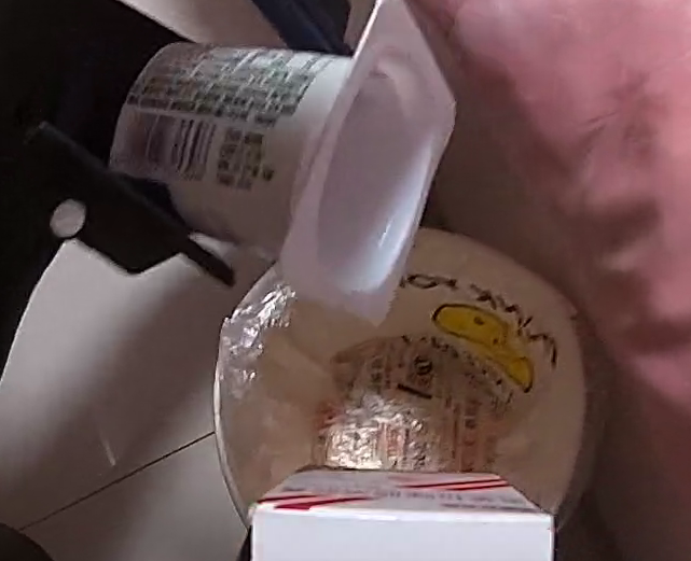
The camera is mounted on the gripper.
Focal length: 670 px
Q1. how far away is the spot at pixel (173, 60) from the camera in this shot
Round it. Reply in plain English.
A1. Relative to the camera, the spot at pixel (173, 60) sits at a depth of 0.14 meters.

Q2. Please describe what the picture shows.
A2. The picture shows a dark gripper holding an empty white plastic cup above a round, pale container with crumpled clear plastic and printed packaging inside, with pink fabric to the right and a white box edge at the bottom.

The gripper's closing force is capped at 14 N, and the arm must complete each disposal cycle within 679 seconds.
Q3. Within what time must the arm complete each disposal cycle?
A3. The arm must complete each disposal cycle within 679 seconds.

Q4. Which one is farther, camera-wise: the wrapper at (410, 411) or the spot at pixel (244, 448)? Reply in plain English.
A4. Between the wrapper at (410, 411) and the spot at pixel (244, 448), the more distant from the lens is the wrapper at (410, 411).

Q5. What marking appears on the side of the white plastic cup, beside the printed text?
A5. A barcode

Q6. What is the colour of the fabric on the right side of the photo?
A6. The fabric on the right side is pink.

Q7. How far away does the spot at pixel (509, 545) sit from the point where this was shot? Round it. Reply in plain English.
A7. The range from the camera to the spot at pixel (509, 545) is 0.08 meters.

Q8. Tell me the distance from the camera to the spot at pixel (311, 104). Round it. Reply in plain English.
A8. The range from the camera to the spot at pixel (311, 104) is 0.12 meters.

